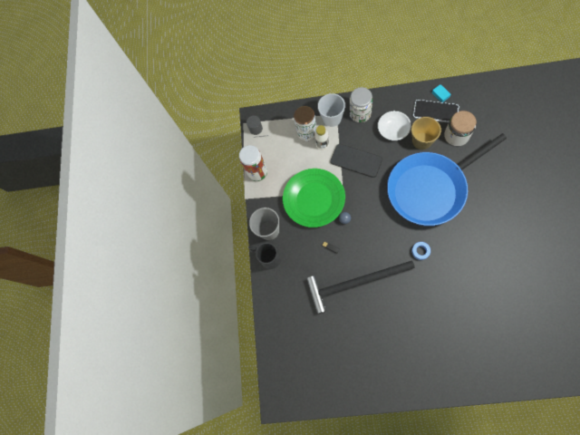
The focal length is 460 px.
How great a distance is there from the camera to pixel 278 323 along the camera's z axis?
55.07 inches

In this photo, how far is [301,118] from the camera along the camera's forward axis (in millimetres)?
1456

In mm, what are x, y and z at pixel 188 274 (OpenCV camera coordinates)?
(-362, 203, 1652)

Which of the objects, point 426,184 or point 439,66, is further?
point 439,66

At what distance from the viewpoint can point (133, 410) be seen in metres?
1.106

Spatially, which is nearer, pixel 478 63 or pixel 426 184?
pixel 426 184

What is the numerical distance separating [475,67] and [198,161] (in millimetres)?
1668

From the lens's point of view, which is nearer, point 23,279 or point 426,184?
point 426,184

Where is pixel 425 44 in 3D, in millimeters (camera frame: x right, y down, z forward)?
(783, -998, 2669)

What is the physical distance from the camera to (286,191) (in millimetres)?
1498

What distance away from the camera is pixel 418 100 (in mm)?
1553

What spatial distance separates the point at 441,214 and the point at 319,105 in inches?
20.57

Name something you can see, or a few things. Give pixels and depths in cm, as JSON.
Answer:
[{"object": "jar", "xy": [253, 163], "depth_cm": 141.0}, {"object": "cup", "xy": [425, 132], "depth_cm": 151.6}, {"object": "can", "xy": [304, 122], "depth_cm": 145.0}, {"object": "hammer", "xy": [352, 283], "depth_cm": 138.2}]

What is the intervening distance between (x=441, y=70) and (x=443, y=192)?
142.9 cm

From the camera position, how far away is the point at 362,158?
1514mm

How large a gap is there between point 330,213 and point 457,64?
1.638 metres

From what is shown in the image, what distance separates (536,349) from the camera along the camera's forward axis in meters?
1.294

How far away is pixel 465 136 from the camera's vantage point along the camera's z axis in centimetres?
142.7
